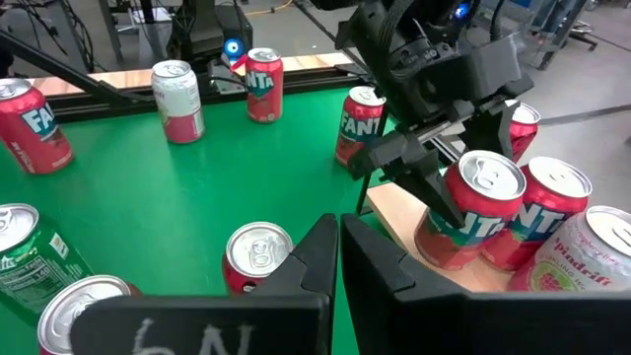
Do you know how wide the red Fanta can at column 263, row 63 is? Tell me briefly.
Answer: 2.4 inches or so.
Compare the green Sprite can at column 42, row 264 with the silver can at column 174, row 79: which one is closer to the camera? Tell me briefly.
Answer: The green Sprite can is nearer the lens.
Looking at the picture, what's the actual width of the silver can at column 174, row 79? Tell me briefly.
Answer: Approximately 2.4 inches.
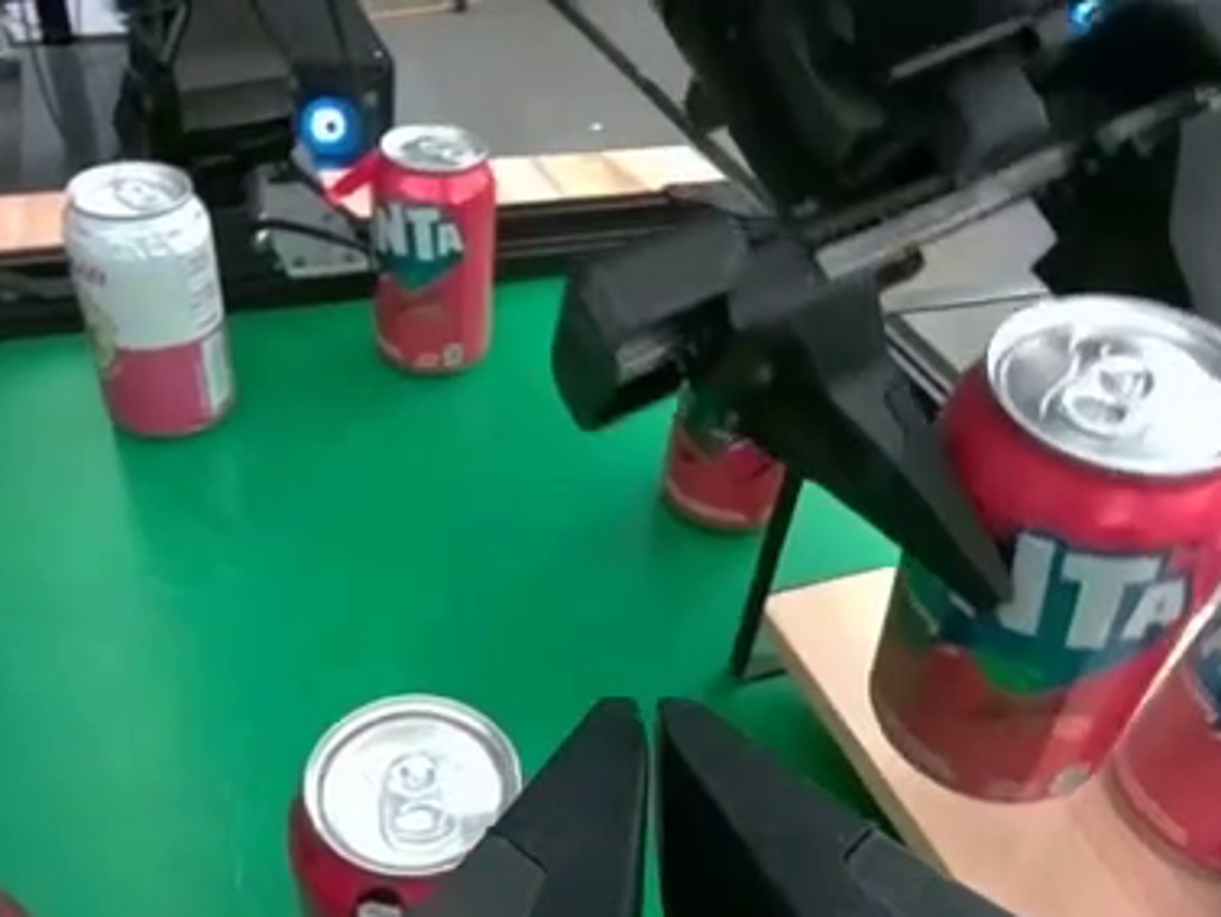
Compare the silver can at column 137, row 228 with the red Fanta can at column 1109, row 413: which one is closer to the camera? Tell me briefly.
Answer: The red Fanta can is nearer the lens.
